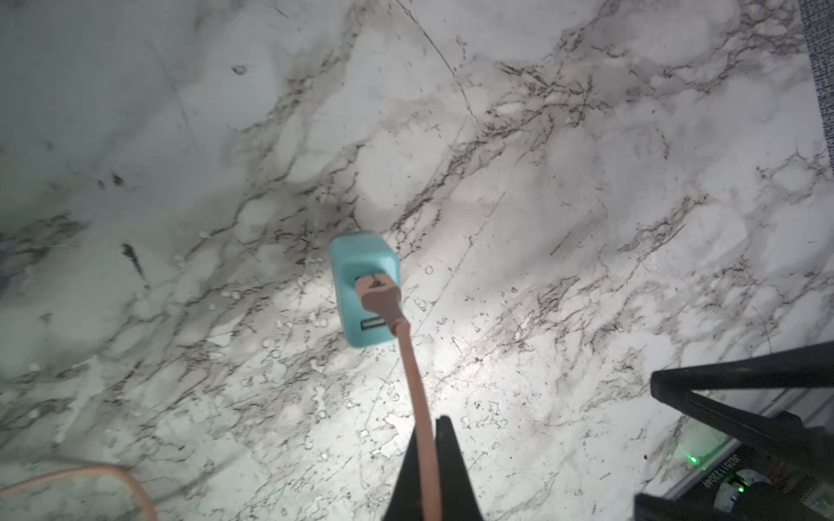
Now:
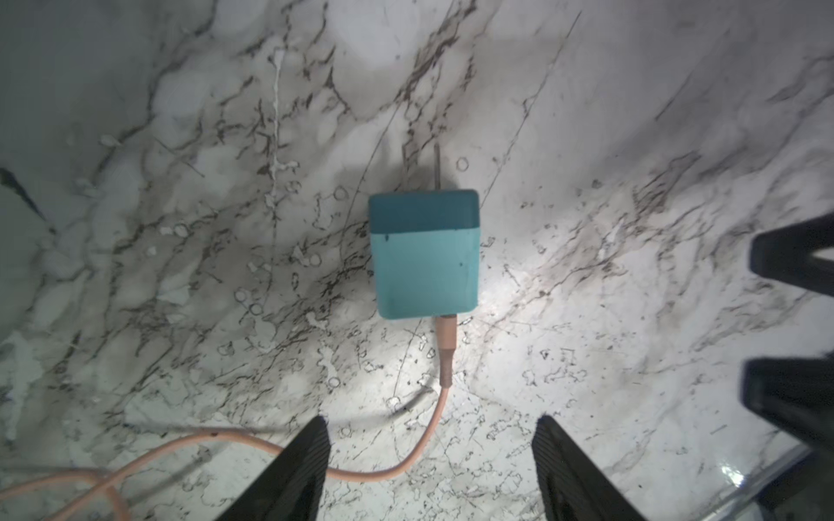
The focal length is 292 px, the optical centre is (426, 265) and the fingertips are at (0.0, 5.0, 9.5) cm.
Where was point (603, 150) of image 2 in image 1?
[517, 270]
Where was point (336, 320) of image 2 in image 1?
[331, 366]
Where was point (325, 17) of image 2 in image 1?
[355, 179]
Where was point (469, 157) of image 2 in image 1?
[434, 266]
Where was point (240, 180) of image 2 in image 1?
[283, 266]
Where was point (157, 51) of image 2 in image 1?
[249, 187]
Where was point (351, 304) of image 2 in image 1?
[344, 355]
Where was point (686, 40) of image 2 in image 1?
[567, 212]
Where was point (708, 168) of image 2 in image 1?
[584, 286]
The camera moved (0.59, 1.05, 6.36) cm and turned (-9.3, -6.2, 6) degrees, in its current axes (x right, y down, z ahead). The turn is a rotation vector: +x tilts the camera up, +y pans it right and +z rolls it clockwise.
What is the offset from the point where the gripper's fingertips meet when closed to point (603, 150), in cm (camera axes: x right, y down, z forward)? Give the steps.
Same point in image 1: (517, 270)
Lens distortion: small, but non-square pixels can throw off triangulation
Depth by eye: about 12.9 cm
Right of the camera: about 7.8 cm
Down from the camera: about -4.7 cm
From the fingertips = (right, down, depth) - fingertips = (7.8, -4.7, 12.9) - (0.0, 5.0, 9.5) = (7.8, -9.7, 3.4) cm
Would the fingertips close on that exact spot? no
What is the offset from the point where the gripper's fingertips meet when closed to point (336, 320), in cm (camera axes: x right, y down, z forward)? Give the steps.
Same point in image 1: (331, 366)
Lens distortion: small
With the camera's turn undone = (331, 366) rotated by (9.3, 6.2, -6) degrees = (376, 320)
Shift in x = 376 - 336 = 40 px
Pixels from centre = 376 - 426 = -50 px
Depth = (focal length * move right - pixels from centre * move ahead) / shift = (292 * 0.59 - (-50) * 6.36) / 40 = (172.28 - (-318)) / 40 = 490.28 / 40 = 12.3 cm
Right of the camera = (x - centre x) * depth / focal length = (336 - 426) * 12.3 / 292 = -3.8 cm
Down from the camera = (y - centre y) * depth / focal length = (320 - 265) * 12.3 / 292 = 2.3 cm
From the fingertips = (right, down, depth) - fingertips = (-3.8, 2.3, 12.3) - (0.0, 5.0, 9.5) = (-3.8, -2.7, 2.8) cm
Would the fingertips close on that exact spot? no
